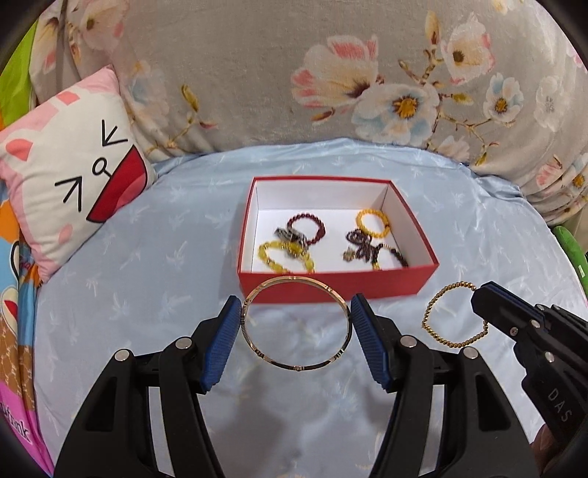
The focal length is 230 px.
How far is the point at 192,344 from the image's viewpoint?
2.87 inches

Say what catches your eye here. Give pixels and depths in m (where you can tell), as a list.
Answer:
- pink cartoon-face cushion (70, 184)
- red box (332, 282)
- thin gold bangle (260, 350)
- grey floral blanket (294, 74): 0.361 m

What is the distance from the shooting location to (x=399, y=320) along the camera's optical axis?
0.244 m

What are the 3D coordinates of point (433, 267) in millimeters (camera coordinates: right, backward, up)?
(161, -226, -33)

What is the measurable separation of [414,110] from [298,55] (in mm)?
294

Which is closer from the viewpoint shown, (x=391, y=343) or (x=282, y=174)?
(x=391, y=343)

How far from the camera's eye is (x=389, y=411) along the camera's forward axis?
0.546 feet

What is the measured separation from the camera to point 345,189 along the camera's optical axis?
0.362m

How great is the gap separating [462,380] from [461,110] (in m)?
0.620

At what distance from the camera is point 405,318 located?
0.806 ft

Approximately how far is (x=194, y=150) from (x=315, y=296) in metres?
0.460

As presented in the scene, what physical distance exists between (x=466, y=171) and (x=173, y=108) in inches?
31.07

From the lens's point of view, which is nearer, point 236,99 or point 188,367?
point 188,367

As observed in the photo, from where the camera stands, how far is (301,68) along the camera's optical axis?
0.350 metres

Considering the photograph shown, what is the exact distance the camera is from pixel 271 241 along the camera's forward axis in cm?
32.2

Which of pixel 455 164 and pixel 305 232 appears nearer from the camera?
pixel 305 232

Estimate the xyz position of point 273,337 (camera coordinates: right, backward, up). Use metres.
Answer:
(-0.023, -0.230, -0.108)

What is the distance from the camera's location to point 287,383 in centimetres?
19.4
